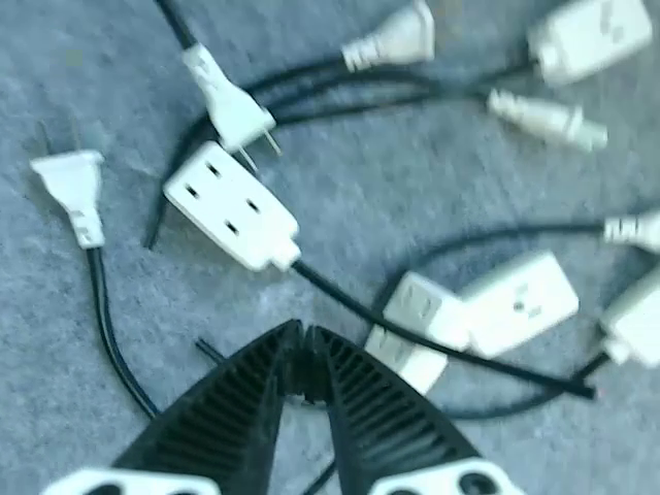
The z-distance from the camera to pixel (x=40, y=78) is 19.1cm.
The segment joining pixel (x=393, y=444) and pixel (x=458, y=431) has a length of 1.3cm.
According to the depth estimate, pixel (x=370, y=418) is 9.3cm from the camera.
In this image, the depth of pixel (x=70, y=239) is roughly 19.4cm.
